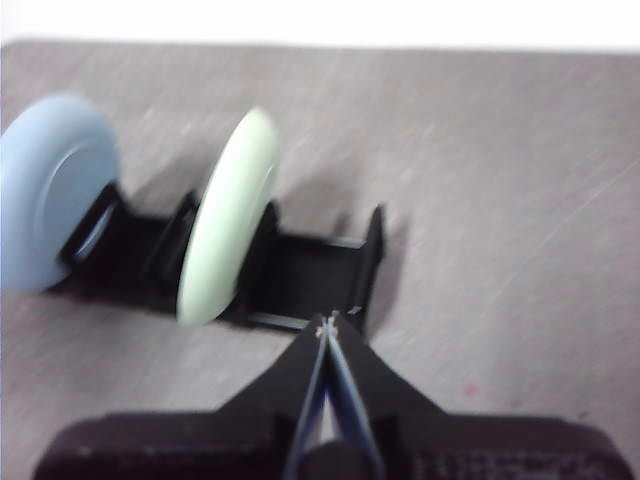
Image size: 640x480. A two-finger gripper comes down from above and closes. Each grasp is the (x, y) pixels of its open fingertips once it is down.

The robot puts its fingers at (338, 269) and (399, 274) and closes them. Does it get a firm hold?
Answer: Yes

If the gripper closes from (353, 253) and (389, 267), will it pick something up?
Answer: Yes

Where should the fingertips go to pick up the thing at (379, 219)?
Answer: [[350, 270], [387, 276]]

